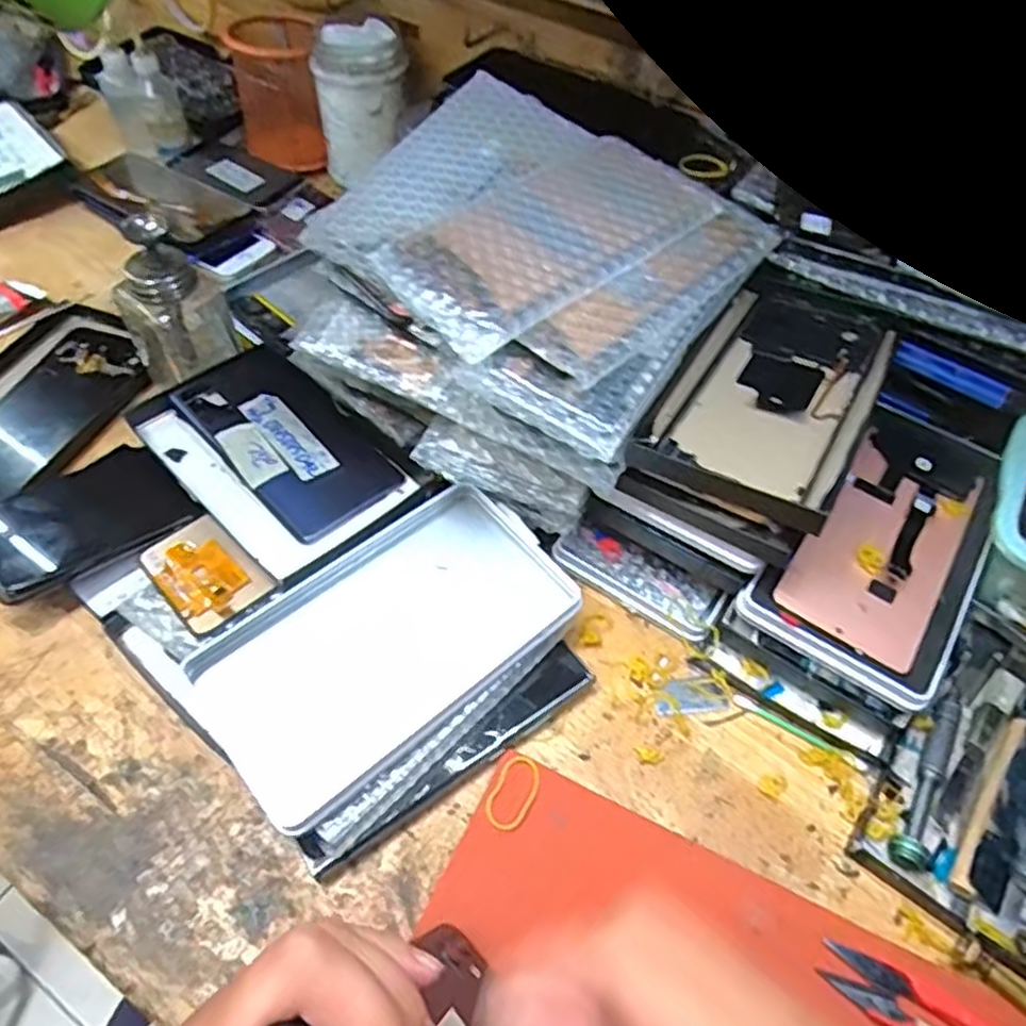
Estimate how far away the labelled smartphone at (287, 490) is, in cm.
45.4
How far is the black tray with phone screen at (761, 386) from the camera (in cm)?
39.3
